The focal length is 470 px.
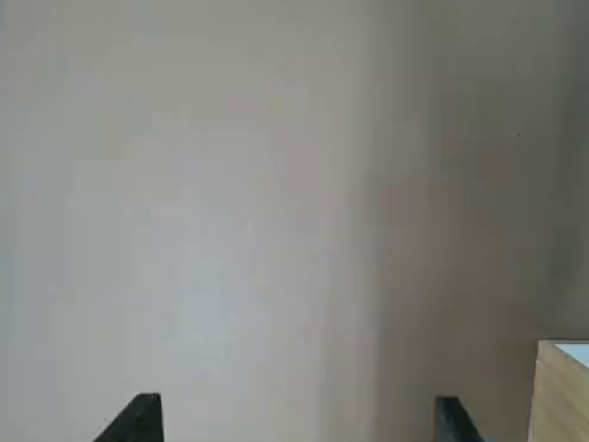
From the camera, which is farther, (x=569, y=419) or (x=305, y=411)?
(x=305, y=411)

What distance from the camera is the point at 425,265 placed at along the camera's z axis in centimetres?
57.6

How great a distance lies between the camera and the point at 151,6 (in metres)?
0.560

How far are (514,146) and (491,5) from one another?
16.6 centimetres

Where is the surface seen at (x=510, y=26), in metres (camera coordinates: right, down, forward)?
(0.256, -0.230, 0.545)

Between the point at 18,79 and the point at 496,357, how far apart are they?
683 millimetres

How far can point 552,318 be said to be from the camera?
57.6 centimetres

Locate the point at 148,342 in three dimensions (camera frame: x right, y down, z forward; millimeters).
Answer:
(-187, 156, 599)

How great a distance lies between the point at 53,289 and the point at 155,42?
0.329 m

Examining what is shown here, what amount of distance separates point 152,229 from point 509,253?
44.9cm

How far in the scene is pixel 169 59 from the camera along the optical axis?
56.5 cm

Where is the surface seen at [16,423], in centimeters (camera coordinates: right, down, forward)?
(-36.8, 26.9, 61.7)

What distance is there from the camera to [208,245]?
1.915 ft

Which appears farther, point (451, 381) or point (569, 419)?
point (451, 381)

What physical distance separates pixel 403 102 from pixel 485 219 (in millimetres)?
177

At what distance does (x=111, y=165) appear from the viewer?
579mm

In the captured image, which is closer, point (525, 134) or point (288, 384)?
point (525, 134)

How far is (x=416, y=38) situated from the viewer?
550 mm

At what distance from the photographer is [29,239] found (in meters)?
0.592

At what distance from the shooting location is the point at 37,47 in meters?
0.570

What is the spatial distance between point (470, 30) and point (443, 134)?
0.123 meters
